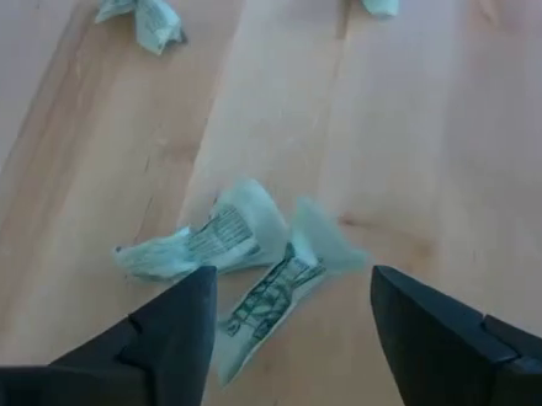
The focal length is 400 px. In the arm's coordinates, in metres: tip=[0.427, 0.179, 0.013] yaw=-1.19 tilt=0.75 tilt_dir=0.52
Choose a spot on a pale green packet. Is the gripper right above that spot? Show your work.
Pale green packet: at (238, 241)
Where the gripper would land: (306, 296)
Error right in the image: about -0.021 m
Error up in the image: about 0.018 m
Image right, in the arm's axes = (cos(yaw), sin(yaw)) = (cos(-1.19), sin(-1.19)) = (0.372, -0.928)
Image up, in the arm's axes = (-sin(yaw), cos(yaw)) = (0.928, 0.372)
Move = error right * image right + error up * image up = -0.021 * (0.372, -0.928) + 0.018 * (0.928, 0.372) = (0.009, 0.026) m
Goal = tip + move = (0.427, 0.179) + (0.009, 0.026) = (0.436, 0.205) m
Distance to move = sqrt(0.009^2 + 0.026^2) = 0.028 m
Lined up (within 0.02 m)? 0.028 >= 0.02, so no
